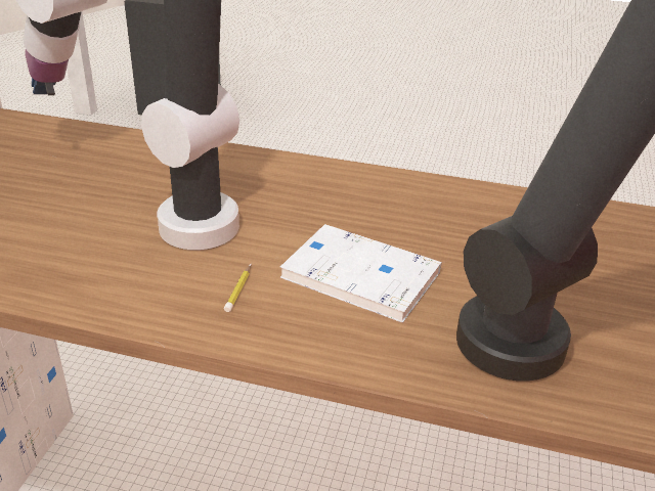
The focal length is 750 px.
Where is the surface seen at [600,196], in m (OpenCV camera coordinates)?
(0.246, -0.044, 0.683)

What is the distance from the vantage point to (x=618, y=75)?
0.603m

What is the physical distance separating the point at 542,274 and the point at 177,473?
1.212 metres

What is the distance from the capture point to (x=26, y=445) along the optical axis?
1.647 metres

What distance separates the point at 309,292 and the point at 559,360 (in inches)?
12.03

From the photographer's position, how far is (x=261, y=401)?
74.52 inches

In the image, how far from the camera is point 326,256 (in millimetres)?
973

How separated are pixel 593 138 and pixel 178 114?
48.2 centimetres

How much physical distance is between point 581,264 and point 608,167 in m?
0.150

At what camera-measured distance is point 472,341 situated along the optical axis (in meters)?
0.823

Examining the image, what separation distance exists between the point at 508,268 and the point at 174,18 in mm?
458

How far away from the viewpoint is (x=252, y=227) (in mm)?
1055

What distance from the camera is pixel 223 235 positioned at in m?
1.005

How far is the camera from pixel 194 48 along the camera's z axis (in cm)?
86.0

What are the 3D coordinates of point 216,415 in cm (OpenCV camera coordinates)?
(-27.4, 42.1, 184.8)

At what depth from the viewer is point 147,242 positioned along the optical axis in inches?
39.99

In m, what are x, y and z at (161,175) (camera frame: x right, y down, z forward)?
(-0.261, -0.110, 1.170)
